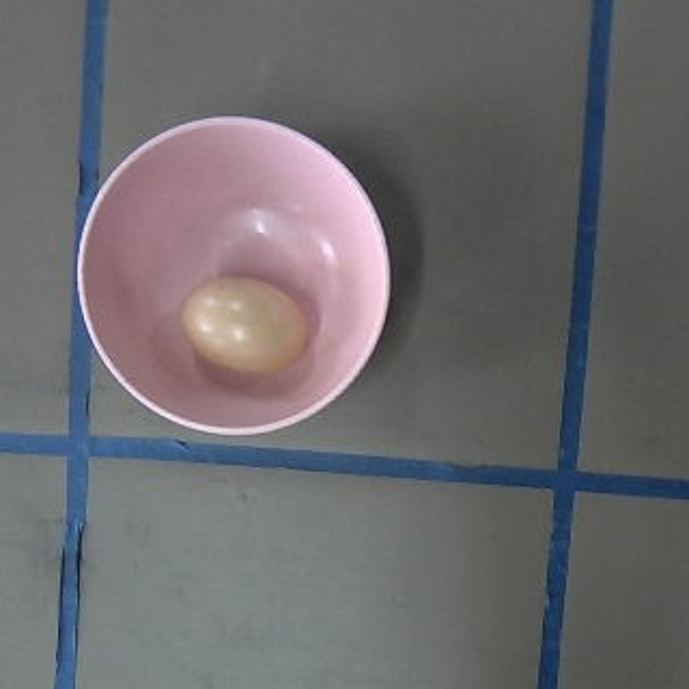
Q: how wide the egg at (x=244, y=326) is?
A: In reality, the egg at (x=244, y=326) is 5.7 cm wide.
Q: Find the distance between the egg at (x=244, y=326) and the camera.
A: The egg at (x=244, y=326) has a depth from the camera of 44.8 cm.
